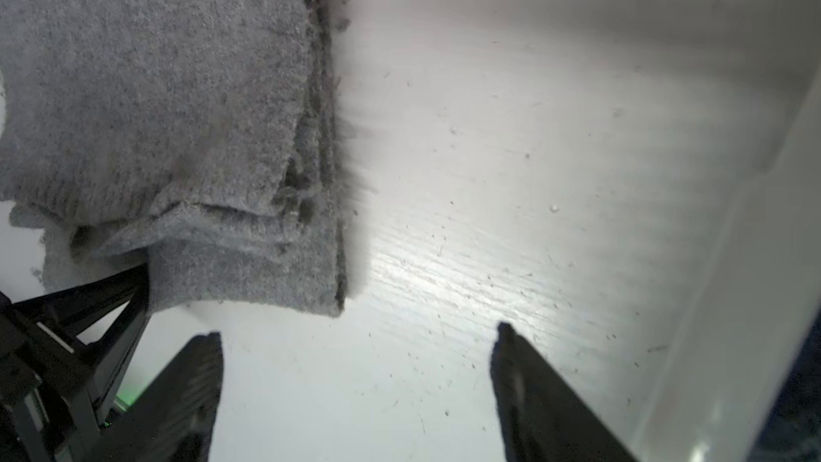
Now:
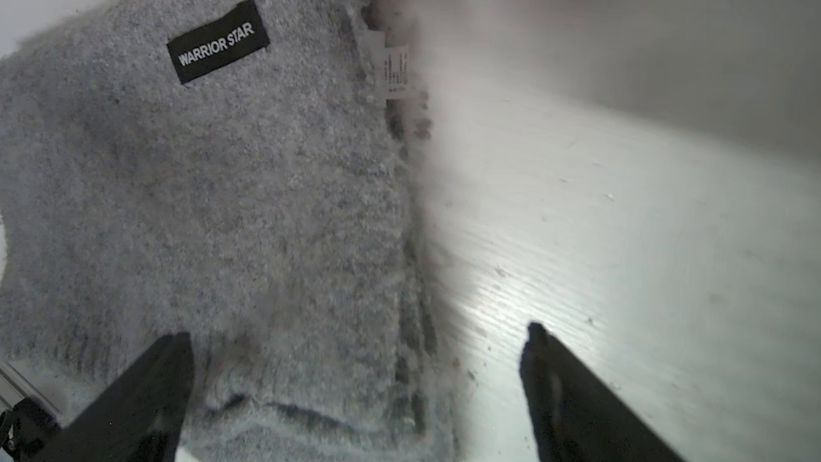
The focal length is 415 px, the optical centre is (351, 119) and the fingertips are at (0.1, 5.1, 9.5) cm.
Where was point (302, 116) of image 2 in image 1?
out of view
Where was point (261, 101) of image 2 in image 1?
out of view
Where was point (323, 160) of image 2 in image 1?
[257, 26]
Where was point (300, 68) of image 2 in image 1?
out of view
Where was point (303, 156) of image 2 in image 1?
[244, 26]
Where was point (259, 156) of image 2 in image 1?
[213, 29]
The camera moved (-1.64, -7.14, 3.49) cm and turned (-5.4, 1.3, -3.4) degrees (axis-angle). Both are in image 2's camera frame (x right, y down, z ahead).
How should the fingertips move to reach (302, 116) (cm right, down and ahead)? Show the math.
In image 1: out of view, so can't triangulate
Depth ~ 15.5 cm
Right of the camera = (x - centre x) * depth / focal length = (302 - 351) * 15.5 / 415 = -1.8 cm
Down from the camera = (y - centre y) * depth / focal length = (116 - 119) * 15.5 / 415 = -0.1 cm
From the fingertips = (right, down, depth) - fingertips = (-1.8, -0.1, 15.5) - (0.1, 5.1, 9.5) = (-1.9, -5.2, 6.0) cm
Would the fingertips close on that exact spot? no
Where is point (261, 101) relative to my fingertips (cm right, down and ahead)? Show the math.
In image 1: out of view, so can't triangulate
Depth ~ 16.2 cm
Right of the camera = (x - centre x) * depth / focal length = (261 - 351) * 16.2 / 415 = -3.5 cm
Down from the camera = (y - centre y) * depth / focal length = (101 - 119) * 16.2 / 415 = -0.7 cm
From the fingertips = (right, down, depth) - fingertips = (-3.5, -0.7, 16.2) - (0.1, 5.1, 9.5) = (-3.6, -5.8, 6.7) cm
Would the fingertips close on that exact spot? no
